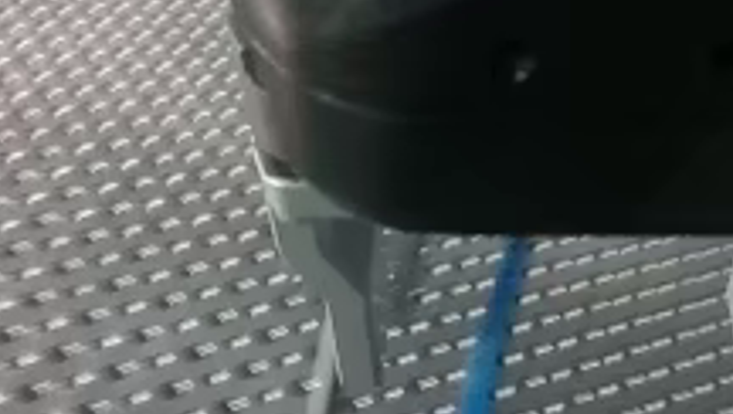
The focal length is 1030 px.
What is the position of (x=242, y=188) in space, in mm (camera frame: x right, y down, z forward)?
(-54, -8, 466)

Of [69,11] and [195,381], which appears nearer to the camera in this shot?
[195,381]

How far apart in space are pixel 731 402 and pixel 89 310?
0.834ft

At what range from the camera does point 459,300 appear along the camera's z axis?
430 millimetres

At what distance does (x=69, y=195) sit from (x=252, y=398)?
0.430ft

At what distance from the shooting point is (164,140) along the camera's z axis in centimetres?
48.4

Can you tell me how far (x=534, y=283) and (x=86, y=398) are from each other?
0.194m

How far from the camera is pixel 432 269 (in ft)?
1.459

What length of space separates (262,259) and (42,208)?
8.7cm

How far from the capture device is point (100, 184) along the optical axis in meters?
0.448

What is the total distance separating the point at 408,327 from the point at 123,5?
0.261m

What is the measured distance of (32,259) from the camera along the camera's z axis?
40.6cm

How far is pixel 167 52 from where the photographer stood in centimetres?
54.2

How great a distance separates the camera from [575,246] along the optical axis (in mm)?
474

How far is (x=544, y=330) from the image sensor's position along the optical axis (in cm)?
42.3

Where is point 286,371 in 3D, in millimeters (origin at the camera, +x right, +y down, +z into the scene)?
(-29, 61, 382)

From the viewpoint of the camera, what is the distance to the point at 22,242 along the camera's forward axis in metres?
0.413

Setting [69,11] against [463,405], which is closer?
[463,405]

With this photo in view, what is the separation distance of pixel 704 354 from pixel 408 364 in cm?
13.4

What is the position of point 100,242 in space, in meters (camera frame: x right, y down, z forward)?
(-0.103, 0.015, 0.420)
